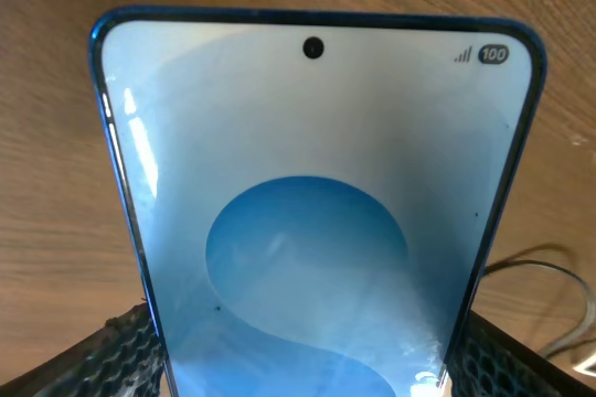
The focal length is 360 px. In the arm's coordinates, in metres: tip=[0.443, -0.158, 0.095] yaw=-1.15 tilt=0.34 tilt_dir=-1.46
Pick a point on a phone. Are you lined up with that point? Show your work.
Phone: pixel (316, 130)
Spot straight below the gripper: (309, 326)
Error right in the image ≈ -0.001 m
Error up in the image ≈ 0.055 m
Image right, in the arm's axes = (cos(yaw), sin(yaw)) = (cos(-1.15), sin(-1.15)) = (0.408, -0.913)
Image up, in the arm's axes = (-sin(yaw), cos(yaw)) = (0.913, 0.408)
Move = error right × image right + error up × image up = -0.001 × (0.408, -0.913) + 0.055 × (0.913, 0.408) = (0.050, 0.023) m
Target = tip + move = (0.443, -0.158) + (0.050, 0.023) = (0.493, -0.135) m
Length of the move = √(0.050² + 0.023²) = 0.055 m
Lined up (within 0.02 m)? 0.055 ≥ 0.02, so no
